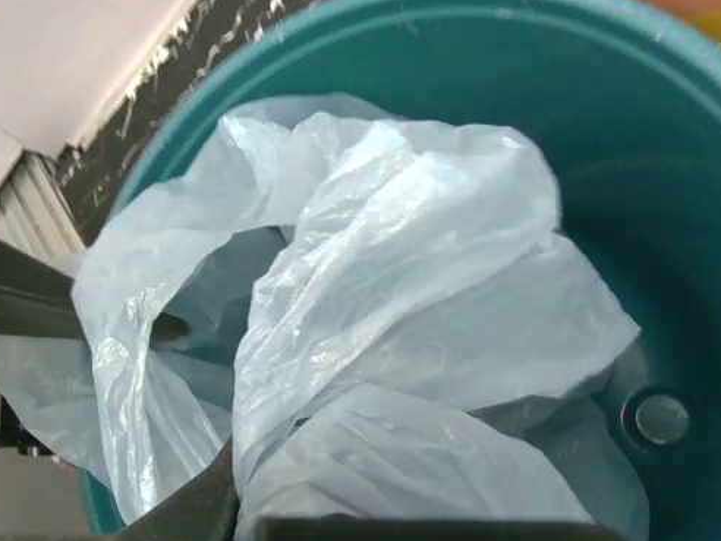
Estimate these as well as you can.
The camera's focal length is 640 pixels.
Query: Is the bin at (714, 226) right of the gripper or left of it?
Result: right
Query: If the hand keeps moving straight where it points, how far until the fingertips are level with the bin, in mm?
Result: 65
